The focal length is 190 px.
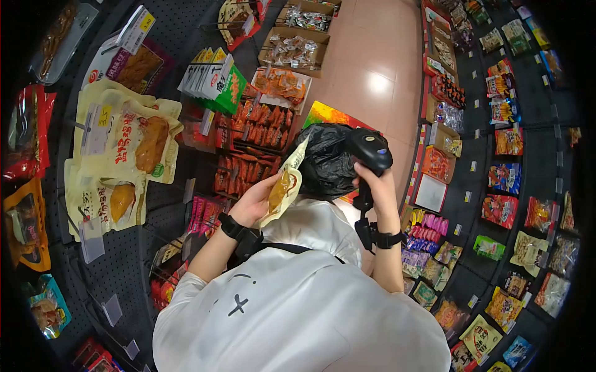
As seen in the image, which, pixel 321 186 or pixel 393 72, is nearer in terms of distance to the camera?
pixel 321 186

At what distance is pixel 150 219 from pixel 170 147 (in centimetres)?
36.0

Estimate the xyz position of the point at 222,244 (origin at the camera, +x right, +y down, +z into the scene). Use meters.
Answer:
(-0.151, 0.121, 0.361)

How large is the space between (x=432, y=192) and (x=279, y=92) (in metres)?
1.30

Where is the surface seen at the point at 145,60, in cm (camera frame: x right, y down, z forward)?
(-33.4, -28.1, 25.3)

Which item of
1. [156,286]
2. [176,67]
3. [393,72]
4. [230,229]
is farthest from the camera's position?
[393,72]

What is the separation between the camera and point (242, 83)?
615 millimetres

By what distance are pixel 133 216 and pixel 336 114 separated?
71.7 cm

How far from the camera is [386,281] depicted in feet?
1.07

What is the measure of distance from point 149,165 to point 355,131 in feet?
1.26

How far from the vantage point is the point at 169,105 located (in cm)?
29.9

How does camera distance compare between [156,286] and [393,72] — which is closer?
[156,286]

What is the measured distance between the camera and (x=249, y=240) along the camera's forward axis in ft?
1.20

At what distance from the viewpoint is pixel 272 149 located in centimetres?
101.4

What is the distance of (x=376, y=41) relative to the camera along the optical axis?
1.18 metres

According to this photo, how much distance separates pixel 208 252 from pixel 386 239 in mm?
360

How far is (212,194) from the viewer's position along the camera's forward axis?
3.502 feet

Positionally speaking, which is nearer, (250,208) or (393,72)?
(250,208)

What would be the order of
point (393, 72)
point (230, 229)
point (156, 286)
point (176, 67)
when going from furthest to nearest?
point (393, 72), point (156, 286), point (176, 67), point (230, 229)

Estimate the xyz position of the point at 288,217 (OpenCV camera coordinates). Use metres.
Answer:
(-0.016, 0.075, 0.461)

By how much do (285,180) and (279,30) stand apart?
1299 mm

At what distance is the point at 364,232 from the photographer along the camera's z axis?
36.5cm

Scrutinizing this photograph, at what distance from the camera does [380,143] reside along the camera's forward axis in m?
0.32
